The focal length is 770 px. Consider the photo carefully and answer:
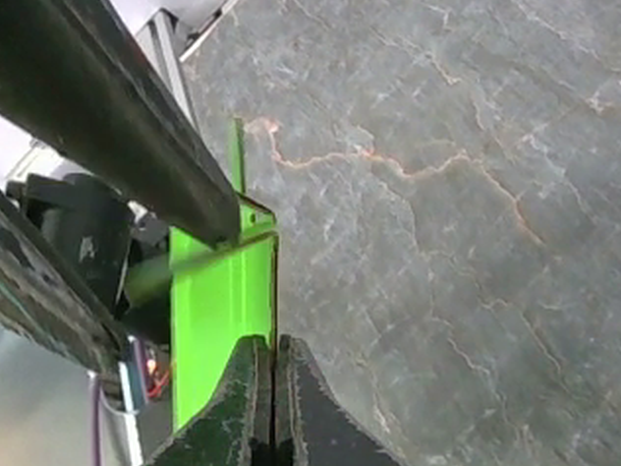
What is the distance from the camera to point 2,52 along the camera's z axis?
13.4 cm

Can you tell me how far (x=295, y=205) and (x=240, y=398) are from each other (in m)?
0.40

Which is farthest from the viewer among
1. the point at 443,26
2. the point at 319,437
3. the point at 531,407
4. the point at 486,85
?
the point at 443,26

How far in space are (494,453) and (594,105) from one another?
0.590ft

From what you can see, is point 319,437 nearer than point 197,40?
Yes

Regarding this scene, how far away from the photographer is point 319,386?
4.58 inches

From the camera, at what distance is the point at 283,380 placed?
0.12m

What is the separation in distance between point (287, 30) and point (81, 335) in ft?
1.63

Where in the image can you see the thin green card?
(219,290)

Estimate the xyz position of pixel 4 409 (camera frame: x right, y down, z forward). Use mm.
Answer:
(-269, 155, 659)

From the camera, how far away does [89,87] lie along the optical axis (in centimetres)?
12.4

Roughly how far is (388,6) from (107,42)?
0.42 m

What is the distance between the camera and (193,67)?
2.124ft

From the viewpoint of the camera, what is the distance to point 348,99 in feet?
1.68

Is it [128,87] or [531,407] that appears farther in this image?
[531,407]

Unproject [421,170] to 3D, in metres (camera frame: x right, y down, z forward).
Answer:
(0.064, -0.036, 0.450)

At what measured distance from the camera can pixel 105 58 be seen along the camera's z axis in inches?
4.66

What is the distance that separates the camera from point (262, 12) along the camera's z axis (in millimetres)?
609
